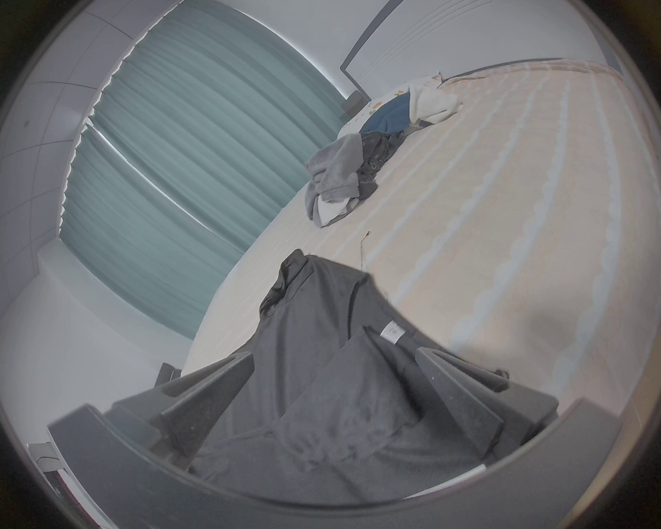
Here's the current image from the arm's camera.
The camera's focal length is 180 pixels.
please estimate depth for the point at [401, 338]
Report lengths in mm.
It's roughly 149 millimeters from the lens.
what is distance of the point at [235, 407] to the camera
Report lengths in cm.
24.8 centimeters from the camera.
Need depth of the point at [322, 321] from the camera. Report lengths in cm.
Close to 23.4 centimeters.
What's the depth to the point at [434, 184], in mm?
The depth is 234 millimeters.
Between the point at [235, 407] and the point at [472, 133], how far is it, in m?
I'd say 0.665 meters.
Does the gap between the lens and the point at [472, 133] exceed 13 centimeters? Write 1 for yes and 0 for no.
1
